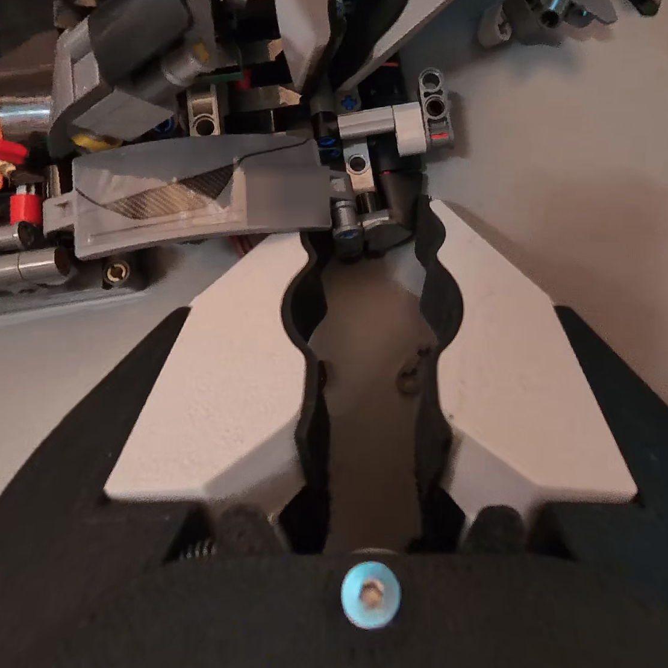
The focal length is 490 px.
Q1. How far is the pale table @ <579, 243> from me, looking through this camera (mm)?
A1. Around 144 millimeters.

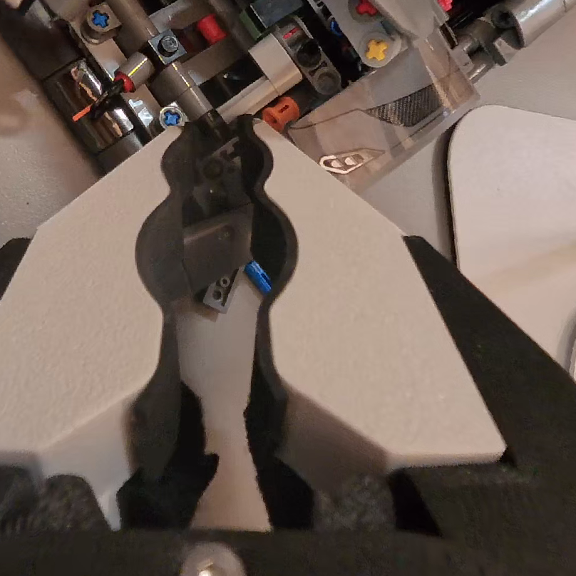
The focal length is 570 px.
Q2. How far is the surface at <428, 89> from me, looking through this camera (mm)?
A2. Around 144 millimeters.

